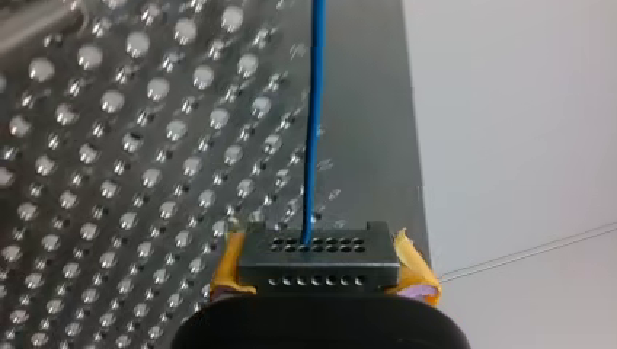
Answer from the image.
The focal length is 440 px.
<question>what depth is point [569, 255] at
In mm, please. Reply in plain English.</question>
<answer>The camera is separated from point [569, 255] by 298 millimetres.</answer>
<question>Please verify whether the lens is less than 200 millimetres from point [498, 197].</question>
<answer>No.</answer>
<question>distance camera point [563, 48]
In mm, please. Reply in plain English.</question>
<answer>The distance from the camera to point [563, 48] is 220 millimetres.</answer>
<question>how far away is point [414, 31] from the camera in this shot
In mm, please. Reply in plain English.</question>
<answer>Point [414, 31] appears at a camera distance of 199 millimetres.</answer>
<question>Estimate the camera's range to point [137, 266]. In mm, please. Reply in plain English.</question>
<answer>Measured from the camera, point [137, 266] is 237 millimetres away.</answer>
